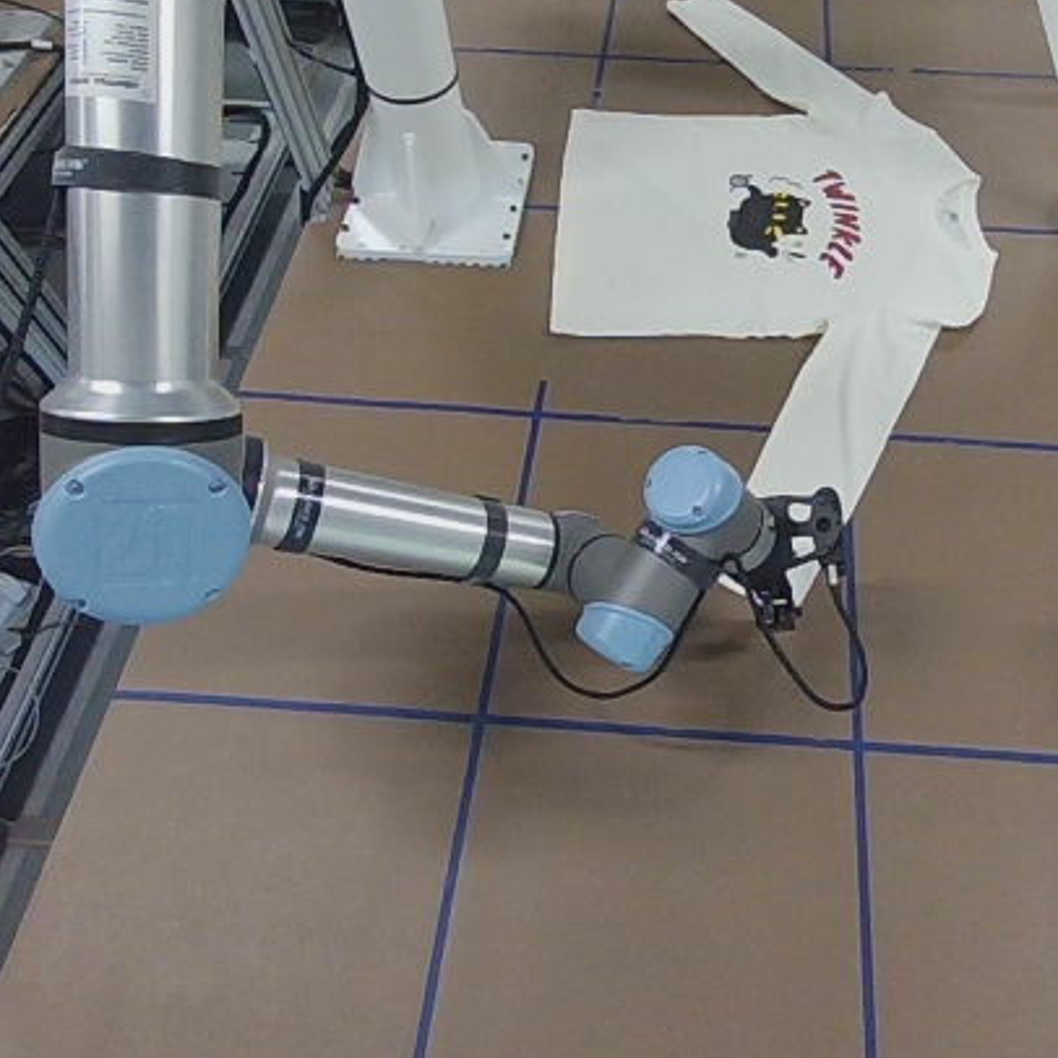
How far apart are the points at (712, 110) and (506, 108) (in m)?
0.348
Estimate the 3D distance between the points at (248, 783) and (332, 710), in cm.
10.4
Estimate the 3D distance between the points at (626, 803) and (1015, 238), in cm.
100.2
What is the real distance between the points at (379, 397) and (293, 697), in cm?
41.0
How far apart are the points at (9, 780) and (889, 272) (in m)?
1.774
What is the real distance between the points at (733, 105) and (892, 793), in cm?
114.2
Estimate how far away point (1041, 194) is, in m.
1.509
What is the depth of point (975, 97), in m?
1.641
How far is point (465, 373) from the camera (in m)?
1.294
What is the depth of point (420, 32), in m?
1.201
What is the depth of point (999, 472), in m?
1.210
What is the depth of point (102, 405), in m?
0.571
